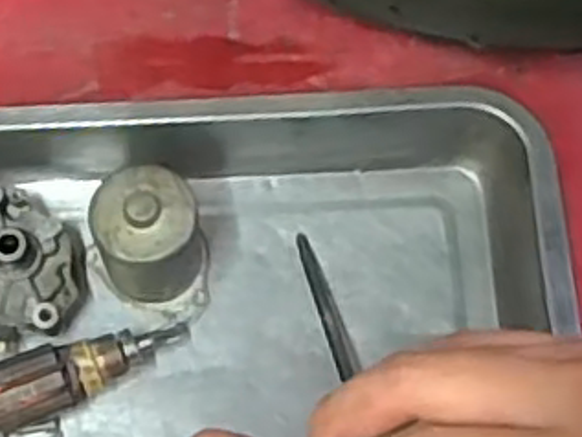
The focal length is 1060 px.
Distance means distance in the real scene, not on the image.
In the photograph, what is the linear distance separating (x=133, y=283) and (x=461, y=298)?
0.16 meters

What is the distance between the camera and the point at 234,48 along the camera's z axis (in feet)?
1.90

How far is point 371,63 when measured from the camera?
1.900 feet

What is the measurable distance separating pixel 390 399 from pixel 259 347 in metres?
0.23

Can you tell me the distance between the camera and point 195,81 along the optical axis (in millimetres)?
572

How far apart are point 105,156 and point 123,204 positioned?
0.08 meters

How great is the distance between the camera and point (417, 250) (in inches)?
21.31

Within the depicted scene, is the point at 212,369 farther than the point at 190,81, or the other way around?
the point at 190,81

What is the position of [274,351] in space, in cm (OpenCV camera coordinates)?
(-0.8, 6.5, 51.8)

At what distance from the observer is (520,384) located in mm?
284

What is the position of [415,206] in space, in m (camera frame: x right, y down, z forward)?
(0.063, -0.006, 0.548)

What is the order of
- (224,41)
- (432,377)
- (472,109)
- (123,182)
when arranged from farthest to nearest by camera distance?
1. (224,41)
2. (472,109)
3. (123,182)
4. (432,377)

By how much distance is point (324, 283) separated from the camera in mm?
526

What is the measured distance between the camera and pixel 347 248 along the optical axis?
54.1 centimetres

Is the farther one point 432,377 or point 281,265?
point 281,265

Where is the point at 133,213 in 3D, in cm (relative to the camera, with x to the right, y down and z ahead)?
(-7.0, -0.2, 46.6)

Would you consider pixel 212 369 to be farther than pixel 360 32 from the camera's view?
No

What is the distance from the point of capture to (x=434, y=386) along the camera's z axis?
0.958 feet

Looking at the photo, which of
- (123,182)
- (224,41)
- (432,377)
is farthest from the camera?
(224,41)

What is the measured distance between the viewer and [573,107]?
0.57m

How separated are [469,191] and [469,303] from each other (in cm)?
5.9

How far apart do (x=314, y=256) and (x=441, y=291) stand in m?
0.07

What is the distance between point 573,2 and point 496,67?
75mm
